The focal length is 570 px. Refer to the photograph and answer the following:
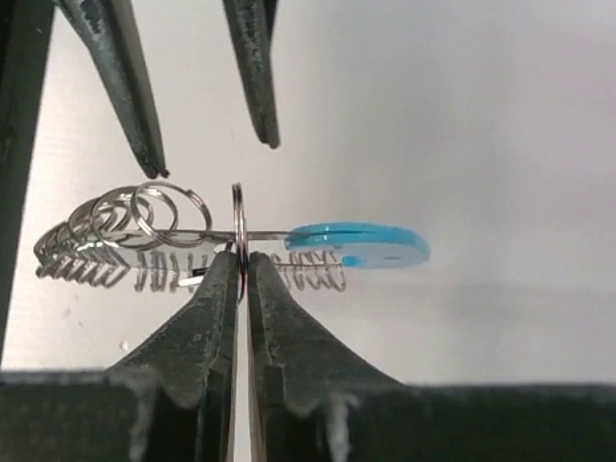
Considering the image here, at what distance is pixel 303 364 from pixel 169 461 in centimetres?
4.3

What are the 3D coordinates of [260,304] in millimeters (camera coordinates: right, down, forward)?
(-9, 13, 106)

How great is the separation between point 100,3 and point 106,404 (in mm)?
107

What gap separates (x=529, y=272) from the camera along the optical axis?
36.9 centimetres

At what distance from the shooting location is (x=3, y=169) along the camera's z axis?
33.8 centimetres

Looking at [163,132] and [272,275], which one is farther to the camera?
[163,132]

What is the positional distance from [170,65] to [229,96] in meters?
0.042

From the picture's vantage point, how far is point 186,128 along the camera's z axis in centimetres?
34.8

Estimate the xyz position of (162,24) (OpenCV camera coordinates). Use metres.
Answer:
(-0.094, -0.133, 0.353)

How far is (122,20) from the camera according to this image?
12.5 centimetres

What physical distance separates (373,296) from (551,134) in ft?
0.516

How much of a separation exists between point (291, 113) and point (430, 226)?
112 mm

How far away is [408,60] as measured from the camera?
14.68 inches

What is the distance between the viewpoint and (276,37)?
0.363 meters

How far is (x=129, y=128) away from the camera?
0.126m

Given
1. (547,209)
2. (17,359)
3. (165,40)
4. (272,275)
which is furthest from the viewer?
(547,209)

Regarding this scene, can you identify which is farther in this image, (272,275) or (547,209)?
(547,209)

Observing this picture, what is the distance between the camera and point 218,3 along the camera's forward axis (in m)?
0.359

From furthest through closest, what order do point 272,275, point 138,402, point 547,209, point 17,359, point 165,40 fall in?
point 547,209, point 165,40, point 17,359, point 272,275, point 138,402

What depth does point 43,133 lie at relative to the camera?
337mm

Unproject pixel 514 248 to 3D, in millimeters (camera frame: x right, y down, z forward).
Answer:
(127, 11, 369)

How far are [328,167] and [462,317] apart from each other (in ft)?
0.401
